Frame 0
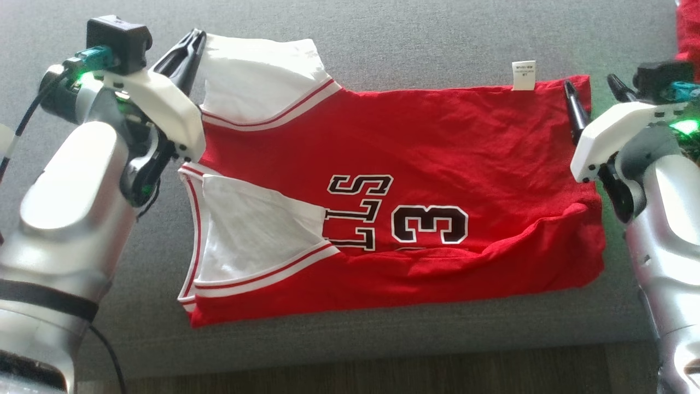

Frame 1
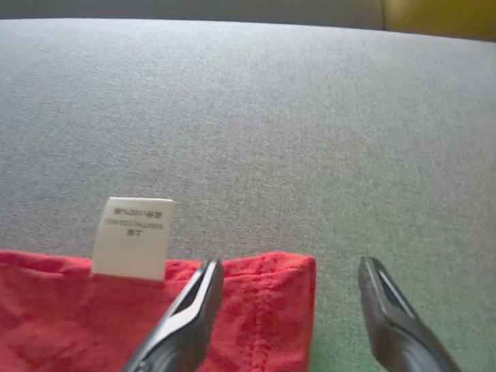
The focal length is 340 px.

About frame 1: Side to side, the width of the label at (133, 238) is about 2.8 cm.
